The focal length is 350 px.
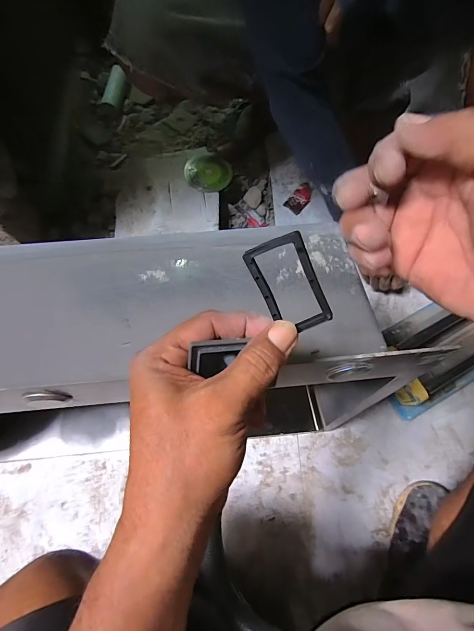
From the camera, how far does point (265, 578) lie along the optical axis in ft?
1.99

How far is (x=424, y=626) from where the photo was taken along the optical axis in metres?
0.29

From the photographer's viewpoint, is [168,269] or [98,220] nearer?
[168,269]

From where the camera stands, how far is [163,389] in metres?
0.19

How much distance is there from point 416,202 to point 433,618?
1.072ft

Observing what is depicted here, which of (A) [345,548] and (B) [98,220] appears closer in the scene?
(A) [345,548]

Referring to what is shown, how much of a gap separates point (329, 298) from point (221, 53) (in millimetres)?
414

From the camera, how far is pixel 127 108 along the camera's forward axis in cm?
93.3

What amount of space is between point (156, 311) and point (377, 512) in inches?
22.16

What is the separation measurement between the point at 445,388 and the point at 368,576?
0.36 meters

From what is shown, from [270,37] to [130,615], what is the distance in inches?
24.03

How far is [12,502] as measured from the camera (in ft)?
2.08

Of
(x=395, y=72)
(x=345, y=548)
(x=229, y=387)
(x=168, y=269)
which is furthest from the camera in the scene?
(x=345, y=548)

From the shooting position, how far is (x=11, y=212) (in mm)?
643

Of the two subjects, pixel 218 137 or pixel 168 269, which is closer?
pixel 168 269

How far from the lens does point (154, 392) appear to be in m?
0.19

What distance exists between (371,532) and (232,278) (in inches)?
21.66

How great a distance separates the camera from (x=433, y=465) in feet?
2.19

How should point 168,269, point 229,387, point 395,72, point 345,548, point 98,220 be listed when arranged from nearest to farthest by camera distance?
1. point 229,387
2. point 168,269
3. point 395,72
4. point 345,548
5. point 98,220

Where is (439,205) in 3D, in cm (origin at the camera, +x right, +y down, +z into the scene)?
(12.3, -6.7, 21.4)

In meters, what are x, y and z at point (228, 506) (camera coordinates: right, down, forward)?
(-0.015, 0.346, 0.636)

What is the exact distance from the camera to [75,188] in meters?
0.84

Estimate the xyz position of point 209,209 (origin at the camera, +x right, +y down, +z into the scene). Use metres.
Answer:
(-0.059, -0.228, 0.759)
